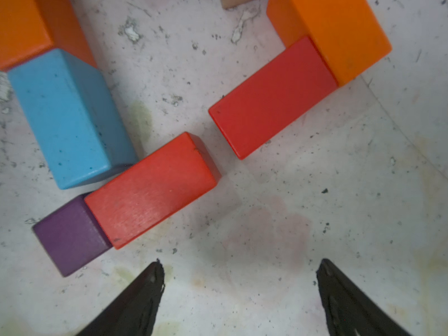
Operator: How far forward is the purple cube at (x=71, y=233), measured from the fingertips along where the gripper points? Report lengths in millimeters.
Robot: 7 millimeters
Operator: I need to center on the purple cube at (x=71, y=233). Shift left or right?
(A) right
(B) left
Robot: (B) left
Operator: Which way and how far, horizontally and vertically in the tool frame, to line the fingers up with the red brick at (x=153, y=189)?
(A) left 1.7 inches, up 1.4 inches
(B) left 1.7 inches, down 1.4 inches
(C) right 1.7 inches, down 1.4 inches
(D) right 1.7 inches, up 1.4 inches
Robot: (A) left 1.7 inches, up 1.4 inches
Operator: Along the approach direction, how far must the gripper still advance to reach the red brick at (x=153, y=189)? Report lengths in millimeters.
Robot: 16 millimeters
